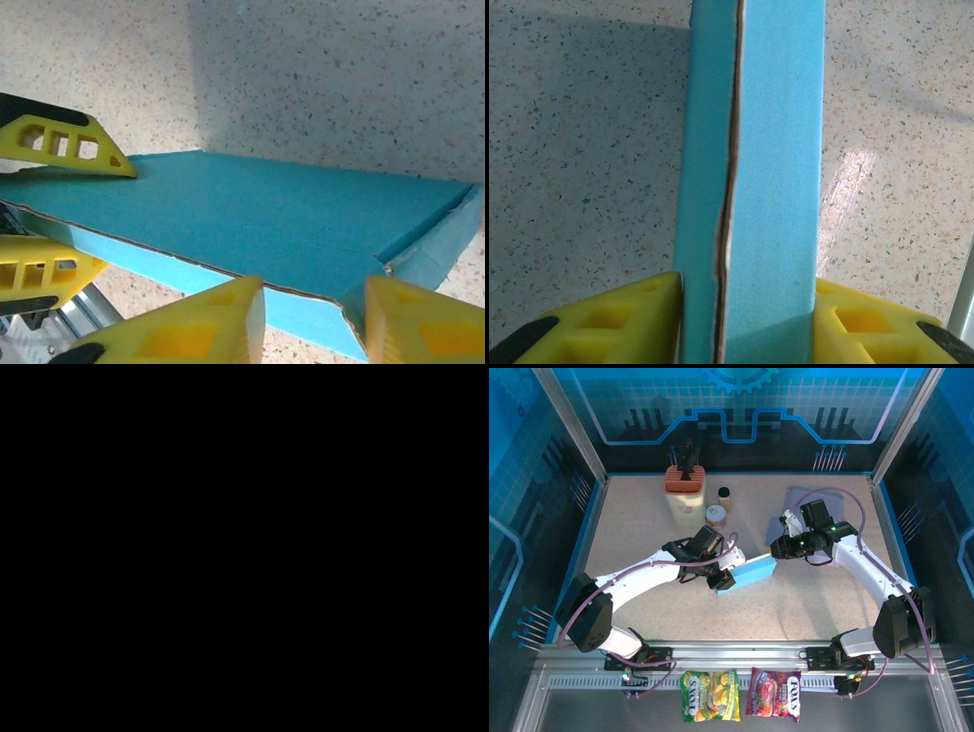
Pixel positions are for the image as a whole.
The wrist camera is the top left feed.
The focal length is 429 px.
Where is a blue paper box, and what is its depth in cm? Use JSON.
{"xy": [241, 211], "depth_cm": 17.3}
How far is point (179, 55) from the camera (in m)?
0.35
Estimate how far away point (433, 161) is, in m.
0.23
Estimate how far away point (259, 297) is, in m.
0.09
